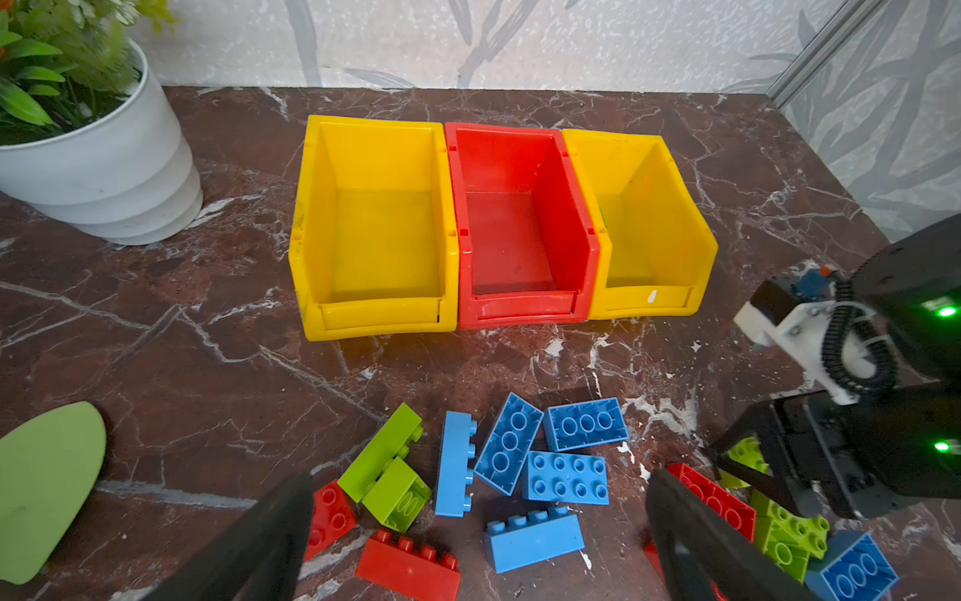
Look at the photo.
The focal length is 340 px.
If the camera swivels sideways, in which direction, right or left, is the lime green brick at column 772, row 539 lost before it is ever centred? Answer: left
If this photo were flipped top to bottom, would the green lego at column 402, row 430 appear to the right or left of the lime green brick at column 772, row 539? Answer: left
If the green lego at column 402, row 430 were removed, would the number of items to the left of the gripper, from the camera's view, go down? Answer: yes
